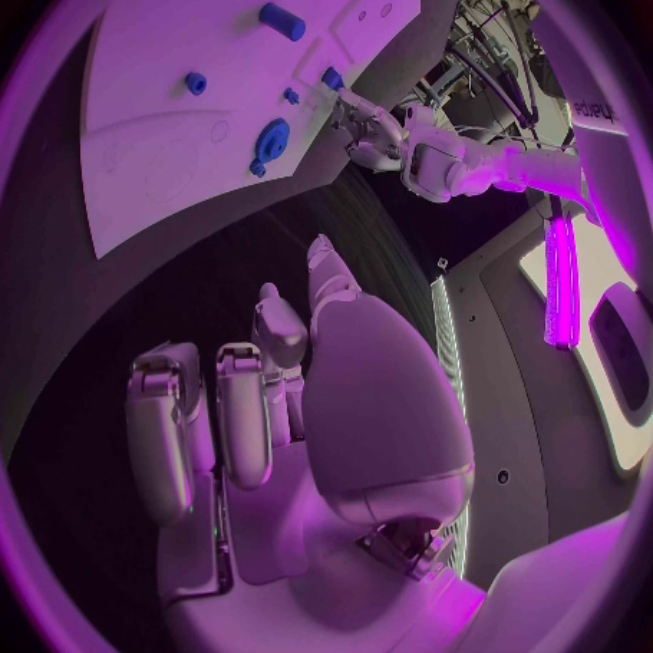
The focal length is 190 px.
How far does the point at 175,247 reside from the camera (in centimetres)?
22.6

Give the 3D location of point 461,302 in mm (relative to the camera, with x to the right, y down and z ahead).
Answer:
(1550, -223, 1910)

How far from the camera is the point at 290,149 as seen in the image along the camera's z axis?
11.64 inches

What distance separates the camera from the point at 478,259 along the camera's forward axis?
6.710ft

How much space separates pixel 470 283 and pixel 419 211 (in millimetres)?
1023

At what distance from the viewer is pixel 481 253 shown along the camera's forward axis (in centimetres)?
205.9

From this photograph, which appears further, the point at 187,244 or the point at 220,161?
the point at 187,244

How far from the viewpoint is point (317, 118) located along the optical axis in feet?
0.89

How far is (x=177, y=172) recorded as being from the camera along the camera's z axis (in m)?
0.14

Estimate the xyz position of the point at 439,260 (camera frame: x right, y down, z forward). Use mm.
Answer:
(1646, -763, 2474)

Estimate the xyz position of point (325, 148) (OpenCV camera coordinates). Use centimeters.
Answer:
(-0.1, -35.7, 40.7)

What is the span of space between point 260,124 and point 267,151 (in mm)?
38

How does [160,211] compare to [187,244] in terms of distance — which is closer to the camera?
[160,211]

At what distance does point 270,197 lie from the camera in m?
0.40

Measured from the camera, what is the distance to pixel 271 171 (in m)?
0.31

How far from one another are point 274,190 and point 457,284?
2519 mm

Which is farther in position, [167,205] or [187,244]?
[187,244]

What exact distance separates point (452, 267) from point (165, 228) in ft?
10.16

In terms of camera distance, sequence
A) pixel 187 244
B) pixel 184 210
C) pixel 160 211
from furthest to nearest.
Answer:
pixel 187 244 → pixel 184 210 → pixel 160 211

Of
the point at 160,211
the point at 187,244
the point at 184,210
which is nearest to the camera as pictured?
the point at 160,211

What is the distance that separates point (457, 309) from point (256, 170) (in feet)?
7.56

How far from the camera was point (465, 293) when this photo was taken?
1.93 m

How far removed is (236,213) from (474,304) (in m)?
2.24
